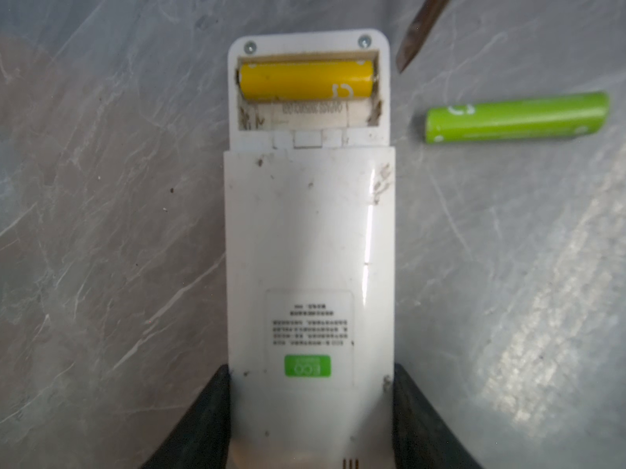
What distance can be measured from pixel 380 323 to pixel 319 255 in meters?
0.03

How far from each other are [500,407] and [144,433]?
174 mm

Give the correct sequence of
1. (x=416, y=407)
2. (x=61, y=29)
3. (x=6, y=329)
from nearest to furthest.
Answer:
(x=416, y=407)
(x=61, y=29)
(x=6, y=329)

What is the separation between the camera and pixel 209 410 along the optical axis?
0.07 meters

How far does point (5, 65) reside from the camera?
176 mm

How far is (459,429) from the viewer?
0.09 meters

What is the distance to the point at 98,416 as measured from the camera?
0.16 meters

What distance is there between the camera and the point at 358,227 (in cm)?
8.2

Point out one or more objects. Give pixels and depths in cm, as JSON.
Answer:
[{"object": "worktop", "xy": [87, 242], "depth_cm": 15.5}, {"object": "remote", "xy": [309, 228], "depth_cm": 8.4}, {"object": "yellow battery", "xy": [305, 79], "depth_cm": 8.4}, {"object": "green battery", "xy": [514, 117], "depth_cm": 7.5}]

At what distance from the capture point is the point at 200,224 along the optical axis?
12.5 centimetres

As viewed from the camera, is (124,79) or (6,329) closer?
(124,79)

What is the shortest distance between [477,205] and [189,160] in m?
0.12

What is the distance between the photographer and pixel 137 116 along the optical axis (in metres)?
0.14

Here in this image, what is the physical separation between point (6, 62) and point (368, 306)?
0.911ft

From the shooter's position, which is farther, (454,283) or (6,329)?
(6,329)

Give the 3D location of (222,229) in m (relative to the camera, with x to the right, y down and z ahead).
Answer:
(-0.042, -0.002, 0.121)

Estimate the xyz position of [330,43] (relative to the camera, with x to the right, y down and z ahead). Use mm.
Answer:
(6, -56, 82)

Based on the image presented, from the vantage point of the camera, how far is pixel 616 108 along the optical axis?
0.07m
